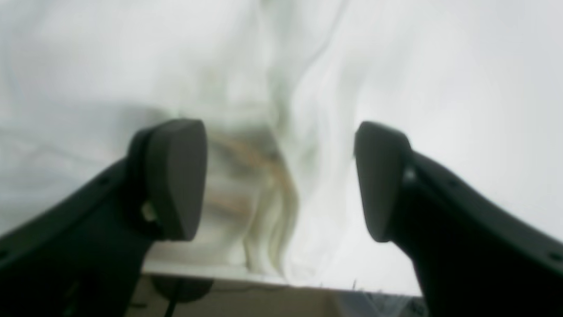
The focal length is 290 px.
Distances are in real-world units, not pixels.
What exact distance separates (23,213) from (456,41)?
370mm

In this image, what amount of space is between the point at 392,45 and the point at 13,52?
28.2cm

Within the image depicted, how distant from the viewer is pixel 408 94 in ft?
0.812

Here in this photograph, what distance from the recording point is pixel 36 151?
7.96 inches

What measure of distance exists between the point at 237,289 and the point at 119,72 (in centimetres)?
99.8

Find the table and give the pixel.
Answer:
(493,71)

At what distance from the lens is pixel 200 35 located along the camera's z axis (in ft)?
0.675

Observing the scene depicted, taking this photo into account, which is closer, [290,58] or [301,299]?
[290,58]

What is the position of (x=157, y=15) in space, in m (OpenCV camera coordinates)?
(-0.089, -0.103, 0.203)

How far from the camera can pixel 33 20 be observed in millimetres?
193

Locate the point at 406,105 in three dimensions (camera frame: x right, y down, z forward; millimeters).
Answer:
(109, -46, 249)

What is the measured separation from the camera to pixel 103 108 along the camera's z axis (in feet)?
0.675

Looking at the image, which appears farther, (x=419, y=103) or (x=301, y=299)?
(x=301, y=299)

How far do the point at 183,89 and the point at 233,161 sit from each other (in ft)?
0.210

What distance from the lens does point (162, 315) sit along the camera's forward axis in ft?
3.302

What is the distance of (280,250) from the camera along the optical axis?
0.221m

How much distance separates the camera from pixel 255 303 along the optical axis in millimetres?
1060
